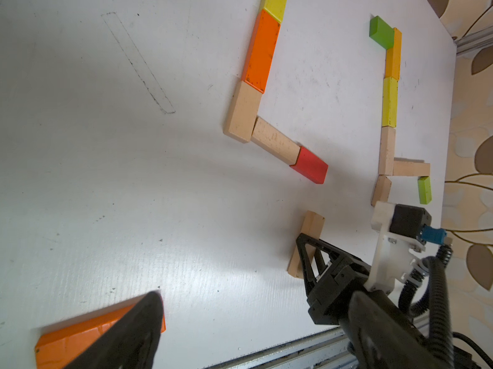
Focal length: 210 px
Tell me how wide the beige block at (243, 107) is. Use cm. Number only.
3.2
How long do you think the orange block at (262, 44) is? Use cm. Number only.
8.8
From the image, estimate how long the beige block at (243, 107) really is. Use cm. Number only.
6.1
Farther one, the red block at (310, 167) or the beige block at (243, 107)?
red block
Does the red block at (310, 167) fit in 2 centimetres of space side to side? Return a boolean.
False
